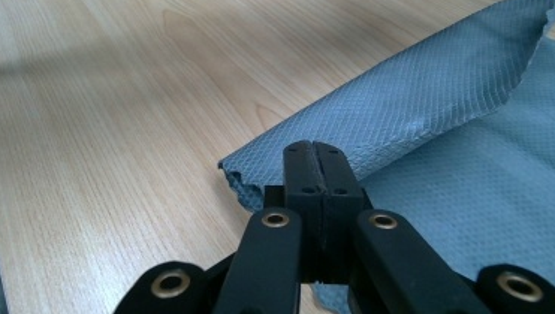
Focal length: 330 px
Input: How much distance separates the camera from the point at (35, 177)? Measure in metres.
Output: roughly 0.164 metres
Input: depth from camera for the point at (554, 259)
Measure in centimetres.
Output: roughly 13.4 centimetres
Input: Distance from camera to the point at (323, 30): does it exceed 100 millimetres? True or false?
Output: true
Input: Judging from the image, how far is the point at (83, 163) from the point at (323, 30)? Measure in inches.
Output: roughly 6.9 inches
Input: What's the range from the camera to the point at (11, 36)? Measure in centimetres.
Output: roughly 23.4 centimetres
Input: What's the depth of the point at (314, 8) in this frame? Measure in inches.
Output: roughly 9.9 inches
